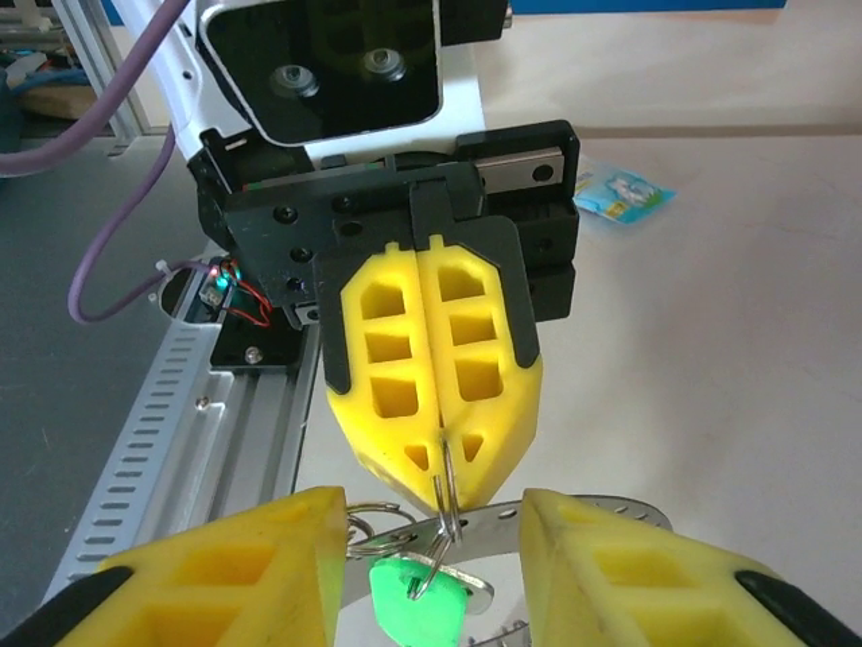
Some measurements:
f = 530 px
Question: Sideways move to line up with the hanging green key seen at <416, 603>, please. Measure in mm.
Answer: 4 mm left

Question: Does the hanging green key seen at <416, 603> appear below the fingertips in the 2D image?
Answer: yes

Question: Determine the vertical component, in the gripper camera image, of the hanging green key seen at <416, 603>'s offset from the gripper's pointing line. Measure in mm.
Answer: 29 mm down

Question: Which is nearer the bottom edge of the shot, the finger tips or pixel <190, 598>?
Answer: pixel <190, 598>

